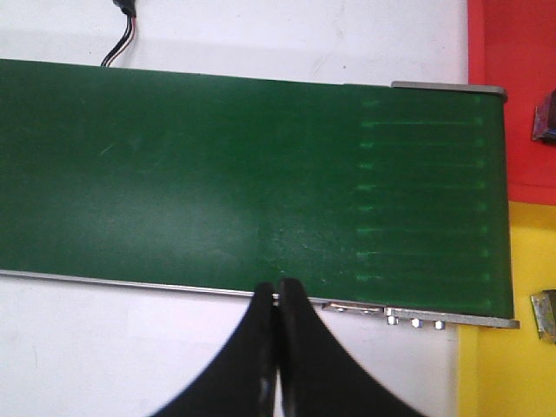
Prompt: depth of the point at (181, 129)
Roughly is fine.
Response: Approximately 29 centimeters.

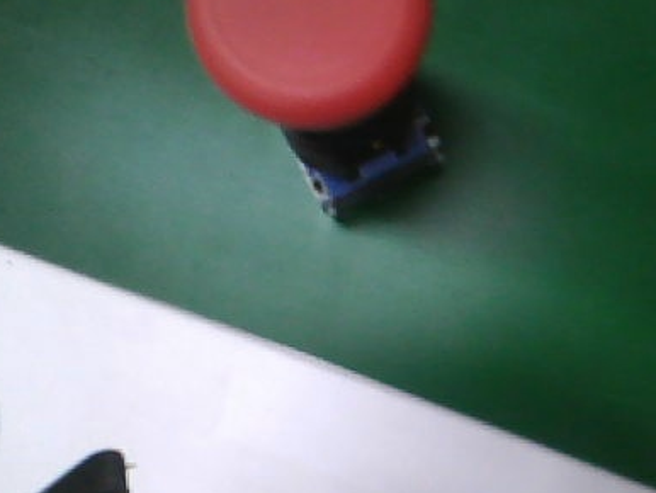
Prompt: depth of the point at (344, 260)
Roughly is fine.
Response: Approximately 20 centimeters.

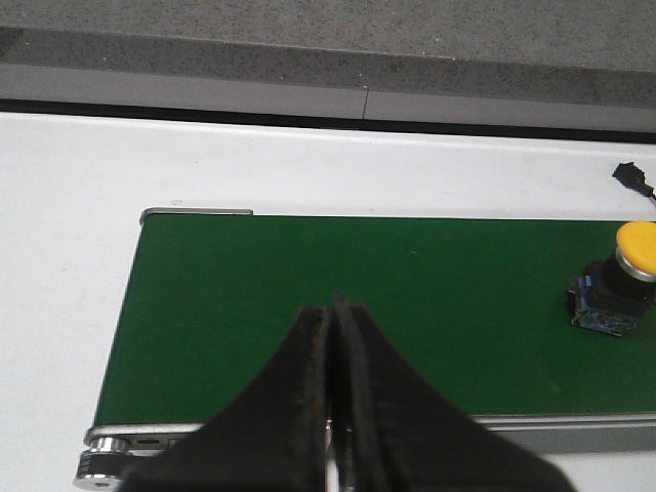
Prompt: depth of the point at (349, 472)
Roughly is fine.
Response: Approximately 9 centimeters.

